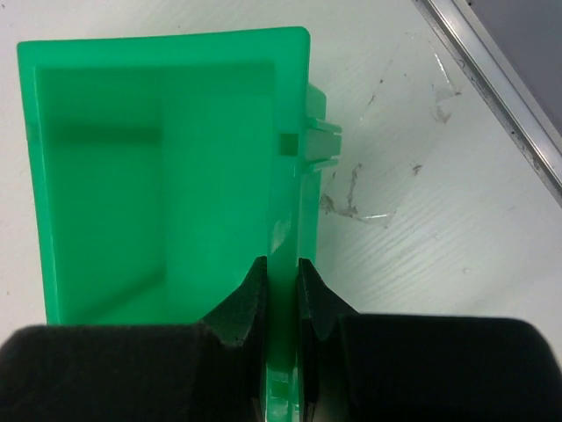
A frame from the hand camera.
Depth ordering question: pixel (75, 164) in front of pixel (429, 146) relative to the camera?
yep

Find the real distance, not the image one, between pixel (191, 222) and pixel (334, 301). I need it in mm. Number only.
141

How far is pixel (327, 245) from where the picture was taken? I need it in mm. Number only.
208

